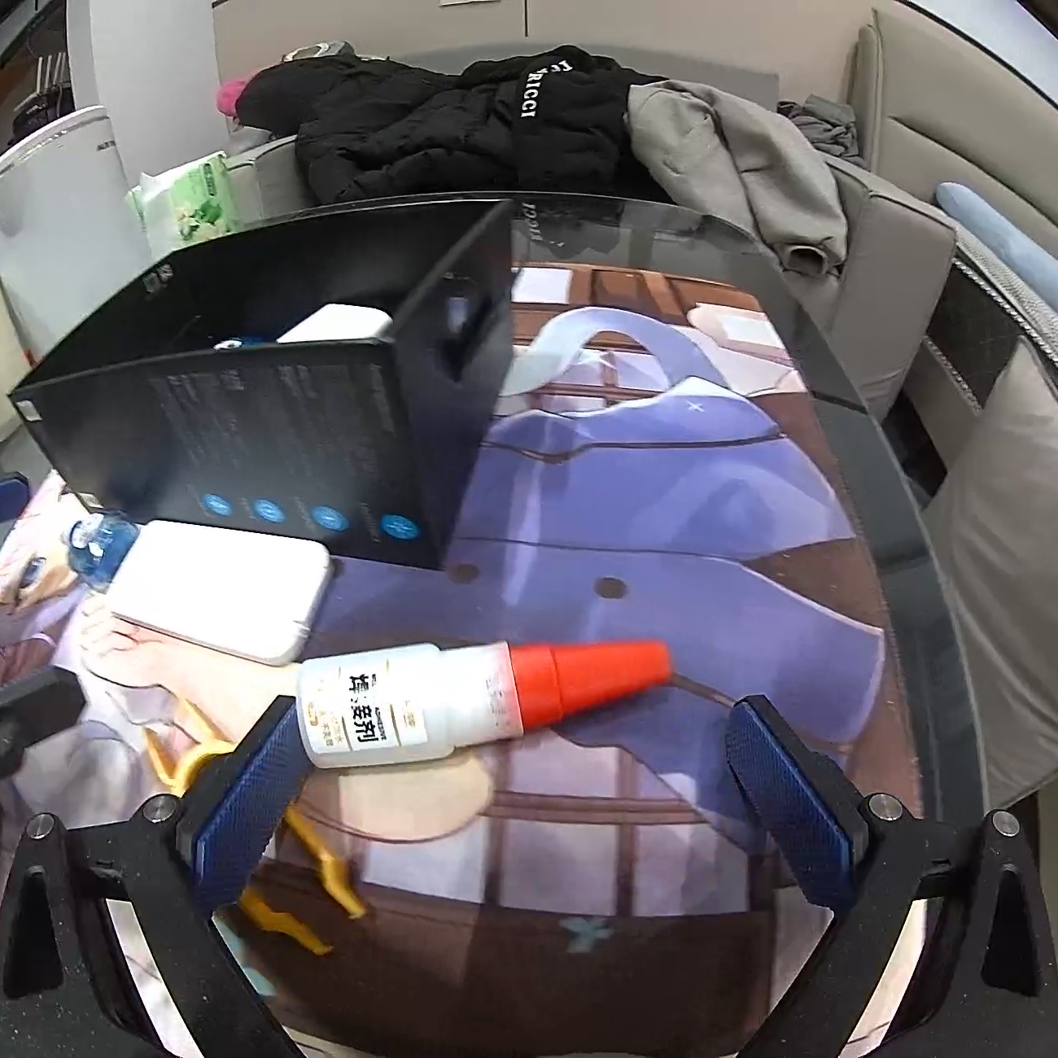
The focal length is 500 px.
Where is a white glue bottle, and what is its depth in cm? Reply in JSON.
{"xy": [405, 703], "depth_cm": 9.9}
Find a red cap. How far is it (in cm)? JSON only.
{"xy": [559, 681], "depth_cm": 10.3}
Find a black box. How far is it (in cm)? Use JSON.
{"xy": [351, 446], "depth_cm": 10.8}
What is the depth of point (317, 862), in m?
0.10
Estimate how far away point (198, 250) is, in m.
0.17
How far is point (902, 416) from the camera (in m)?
0.80
